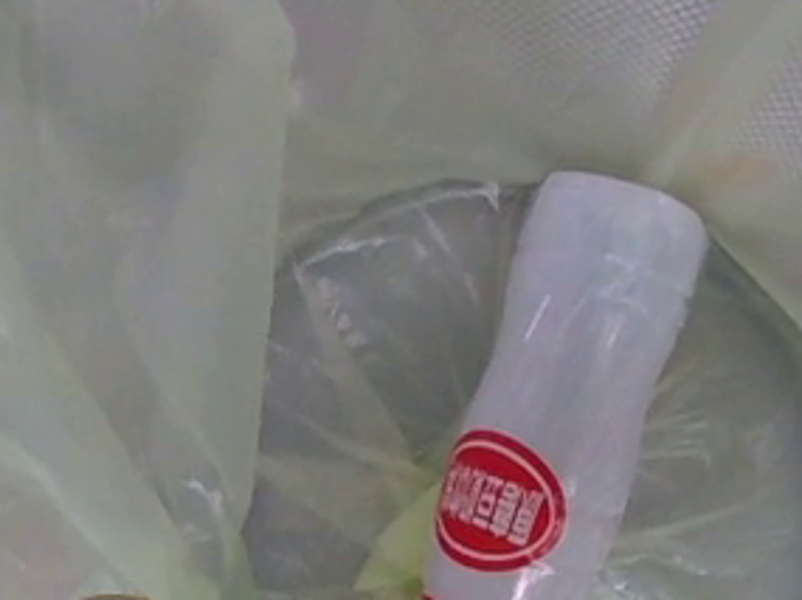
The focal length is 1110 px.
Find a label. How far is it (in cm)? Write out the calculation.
Position in the image: (499, 522)
Edges: (482, 571), (524, 445)
Apparent span = √((524 − 482)² + (571 − 445)²) = 133 px
Physical span ≈ 3.6 cm
Depth = focal length × physical span ÷ apparent span = 1110 × 3.6 ÷ 133 = 30.0 cm
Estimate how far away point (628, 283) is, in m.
0.323
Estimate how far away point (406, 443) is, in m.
0.347
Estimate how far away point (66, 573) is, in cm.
18.3
